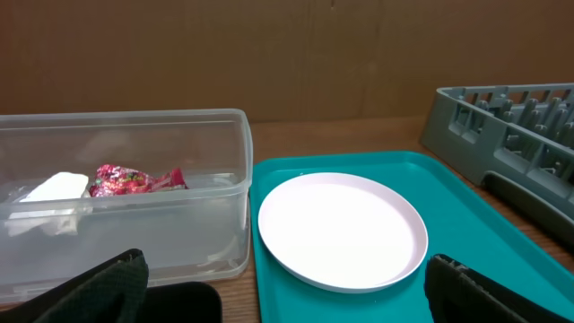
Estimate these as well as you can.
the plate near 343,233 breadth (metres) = 0.180
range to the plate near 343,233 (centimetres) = 33.4
